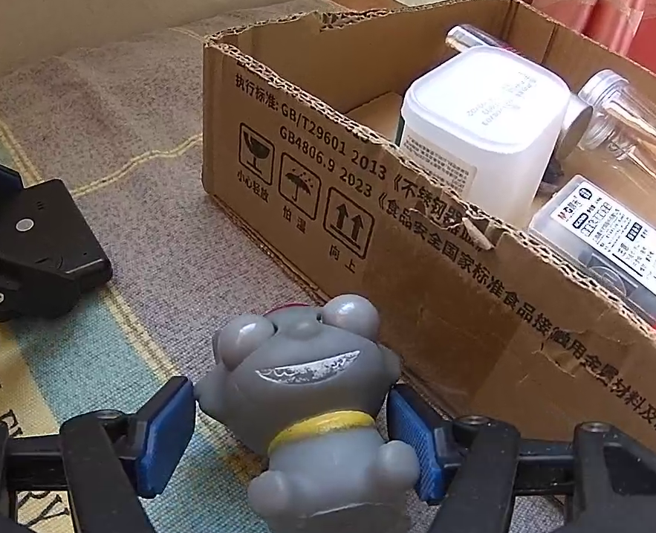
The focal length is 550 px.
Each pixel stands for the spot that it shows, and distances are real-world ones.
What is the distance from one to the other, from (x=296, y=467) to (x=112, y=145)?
217mm

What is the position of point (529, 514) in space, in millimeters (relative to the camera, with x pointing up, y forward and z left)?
(-81, 160, -67)

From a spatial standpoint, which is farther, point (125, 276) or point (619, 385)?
point (125, 276)

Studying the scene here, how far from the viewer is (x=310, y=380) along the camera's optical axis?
0.122 meters

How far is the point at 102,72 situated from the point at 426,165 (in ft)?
0.778

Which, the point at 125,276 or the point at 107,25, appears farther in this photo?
the point at 107,25

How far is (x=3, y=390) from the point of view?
0.554 feet

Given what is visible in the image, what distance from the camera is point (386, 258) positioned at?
0.179 m

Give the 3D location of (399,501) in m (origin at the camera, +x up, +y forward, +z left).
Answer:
(-0.049, 0.107, -0.015)

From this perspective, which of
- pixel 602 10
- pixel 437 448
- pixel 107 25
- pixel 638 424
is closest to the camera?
pixel 437 448

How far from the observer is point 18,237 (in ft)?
0.653

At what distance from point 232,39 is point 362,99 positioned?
0.340ft

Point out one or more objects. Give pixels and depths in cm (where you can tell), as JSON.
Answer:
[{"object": "grey toy bear", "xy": [304, 372], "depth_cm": 12.3}, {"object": "open cardboard box", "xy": [460, 305], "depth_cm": 16.3}, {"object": "white tub", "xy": [482, 126], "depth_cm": 15.3}, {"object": "labelled packet", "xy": [623, 238], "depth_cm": 23.2}, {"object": "clear jar", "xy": [638, 134]}]

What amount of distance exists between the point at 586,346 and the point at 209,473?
0.119 meters

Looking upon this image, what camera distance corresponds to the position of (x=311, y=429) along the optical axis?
0.120 m

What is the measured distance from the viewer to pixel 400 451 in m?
0.107

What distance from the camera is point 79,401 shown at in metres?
0.173

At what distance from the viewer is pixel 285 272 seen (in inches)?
8.96
